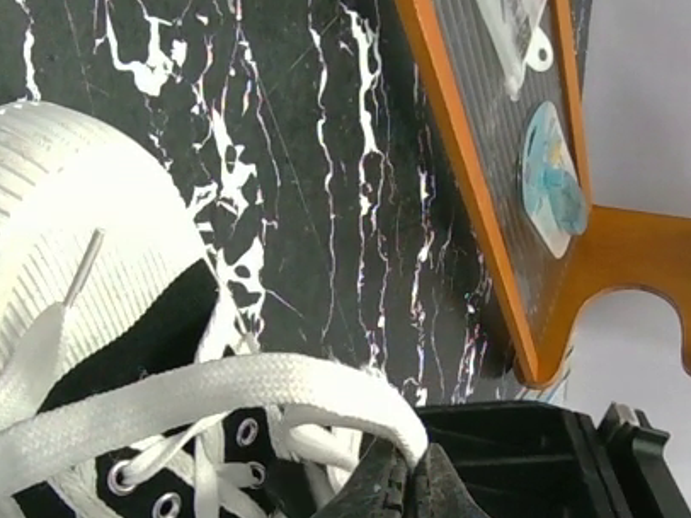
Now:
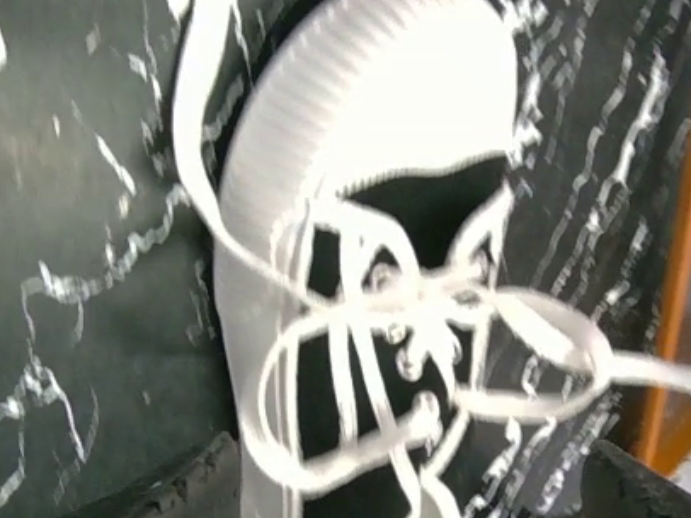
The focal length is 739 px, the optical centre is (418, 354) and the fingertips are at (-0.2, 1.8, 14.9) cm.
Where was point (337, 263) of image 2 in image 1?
[59, 499]
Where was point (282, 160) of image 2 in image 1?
out of view
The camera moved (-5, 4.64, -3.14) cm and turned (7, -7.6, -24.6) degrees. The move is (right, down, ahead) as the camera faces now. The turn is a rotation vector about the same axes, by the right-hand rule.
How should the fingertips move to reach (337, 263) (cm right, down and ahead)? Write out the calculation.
Same point in image 1: (59, 499)
Lens distortion: small
Without the rotation = (59, 499) rotated by (-7, 7.6, 24.6) degrees = (121, 443)
Disparity in x = 121 - 337 = -216 px
Pixels from centre = 121 - 418 = -297 px
Depth = (focal length × move right - pixels from centre × move ahead) / disparity = (739 × (-5) - (-297) × (-3.14)) / (-216) = (-3695 - 932.58) / (-216) = -4627.58 / (-216) = 21.4 cm
Right of the camera = (x - centre x) × depth / focal length = (337 - 418) × 21.4 / 739 = -2.3 cm
Down from the camera = (y - centre y) × depth / focal length = (263 - 354) × 21.4 / 739 = -2.6 cm
From the fingertips = (right, down, depth) - fingertips = (-2.3, -2.6, 21.4) - (-0.2, 1.8, 14.9) = (-2.1, -4.4, 6.5) cm
Between the fingers? no
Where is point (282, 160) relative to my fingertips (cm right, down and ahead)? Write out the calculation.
Same point in image 1: out of view, so can't triangulate
Estimated depth ≈ 19.6 cm
Right of the camera = (x - centre x) × depth / focal length = (282 - 418) × 19.6 / 739 = -3.6 cm
Down from the camera = (y - centre y) × depth / focal length = (160 - 354) × 19.6 / 739 = -5.1 cm
From the fingertips = (right, down, depth) - fingertips = (-3.6, -5.1, 19.6) - (-0.2, 1.8, 14.9) = (-3.4, -6.9, 4.7) cm
Between the fingers? no
